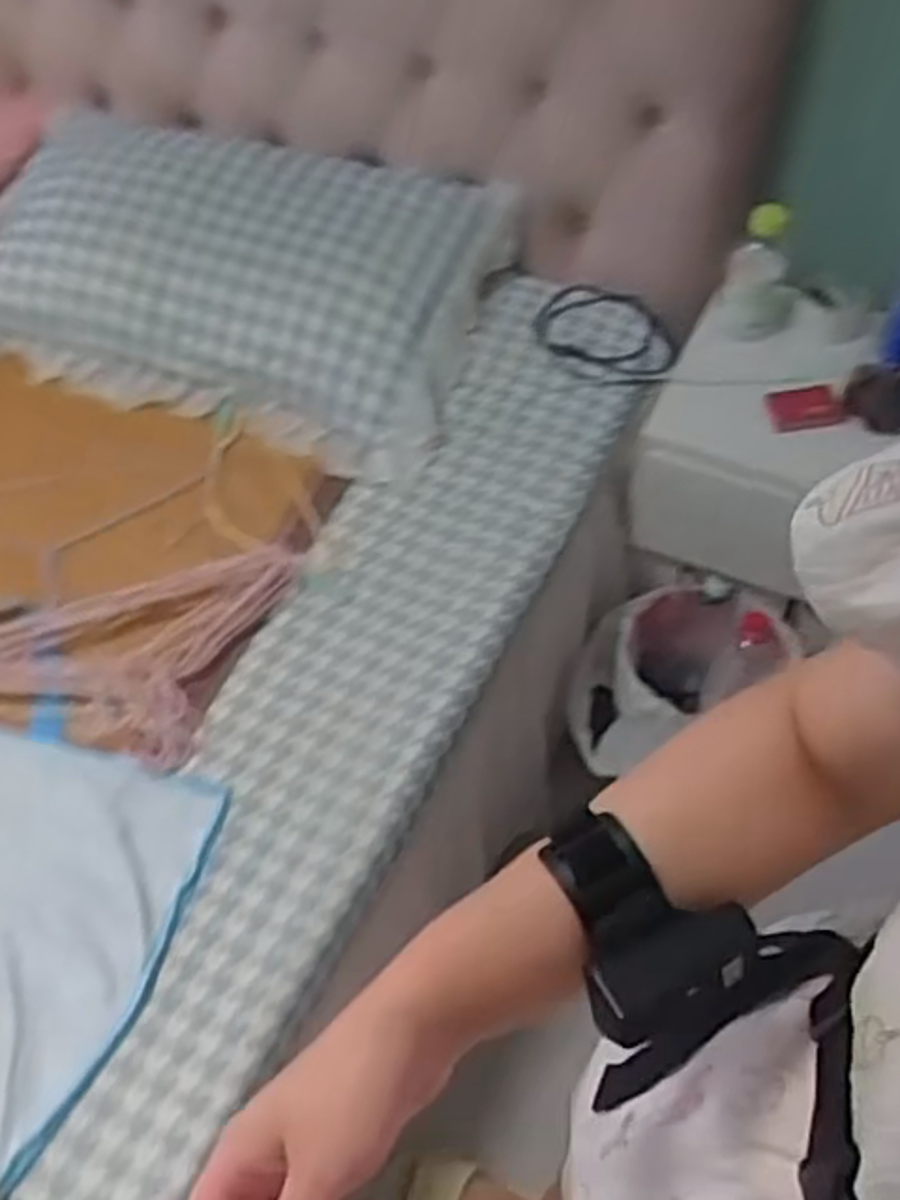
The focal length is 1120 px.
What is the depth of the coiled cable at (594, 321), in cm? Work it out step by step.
Opposite edges: (533, 320), (676, 355)
Actual size ≈ 20.4 cm
Size in the image = √((676 − 533)² + (355 − 320)²) = 147 px
Distance = focal length × actual size ÷ size in the image = 1120 × 20.4 ÷ 147 = 155.4 cm
